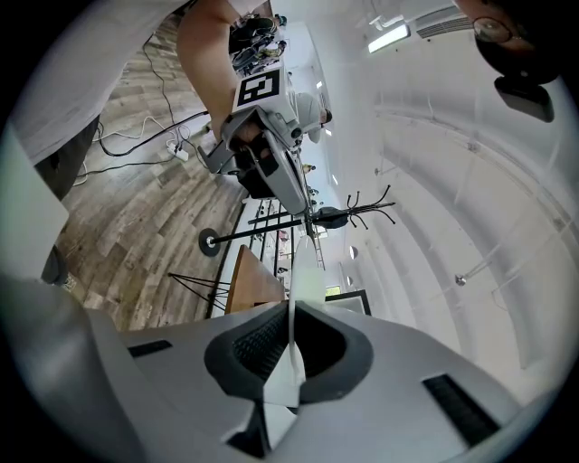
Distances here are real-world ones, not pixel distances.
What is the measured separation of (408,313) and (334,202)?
183.74 inches

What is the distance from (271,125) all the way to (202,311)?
1.54 meters

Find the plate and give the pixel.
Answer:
[304, 290]

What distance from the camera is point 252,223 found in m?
2.13

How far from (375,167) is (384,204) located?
12.646 feet

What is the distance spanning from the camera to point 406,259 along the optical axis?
135.16 inches

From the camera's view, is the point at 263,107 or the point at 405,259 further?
the point at 405,259

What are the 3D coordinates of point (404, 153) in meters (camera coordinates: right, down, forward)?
(2.841, -1.963, 2.547)

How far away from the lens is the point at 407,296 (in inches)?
133.99

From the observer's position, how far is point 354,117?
119.90 inches

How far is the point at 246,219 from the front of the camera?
213.3 centimetres

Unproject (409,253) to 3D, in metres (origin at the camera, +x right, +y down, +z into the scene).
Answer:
(3.519, 0.657, 3.300)

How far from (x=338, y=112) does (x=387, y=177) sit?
2.46m

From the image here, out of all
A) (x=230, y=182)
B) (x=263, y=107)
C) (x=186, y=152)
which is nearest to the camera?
(x=263, y=107)

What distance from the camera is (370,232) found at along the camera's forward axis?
4.98 metres

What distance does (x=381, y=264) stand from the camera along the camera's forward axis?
14.440 feet

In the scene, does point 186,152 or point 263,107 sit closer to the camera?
point 263,107

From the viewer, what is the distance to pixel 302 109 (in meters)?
1.41
